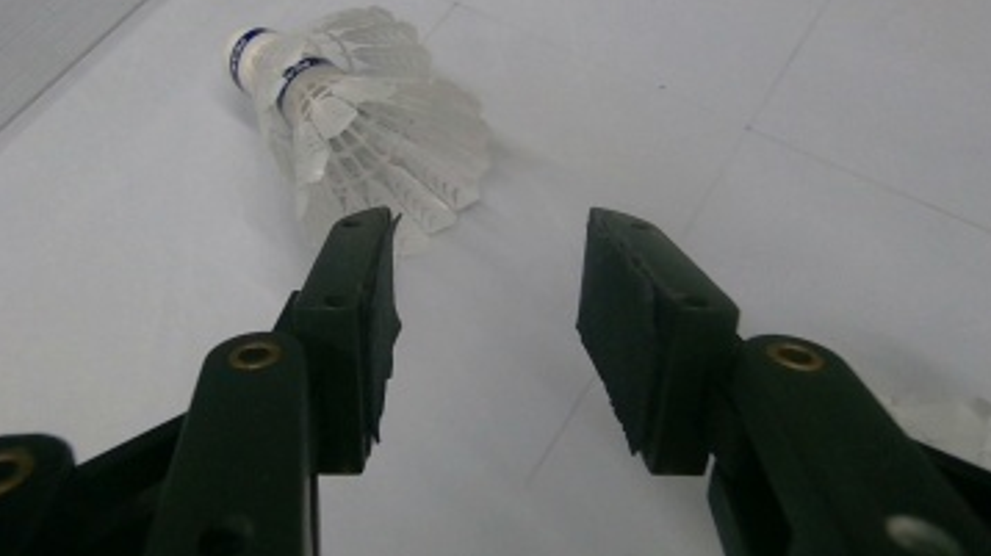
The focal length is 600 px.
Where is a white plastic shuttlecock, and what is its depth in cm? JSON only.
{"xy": [375, 128], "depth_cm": 21.7}
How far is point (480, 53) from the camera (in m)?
0.229
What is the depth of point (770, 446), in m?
0.059
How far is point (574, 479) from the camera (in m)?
0.161
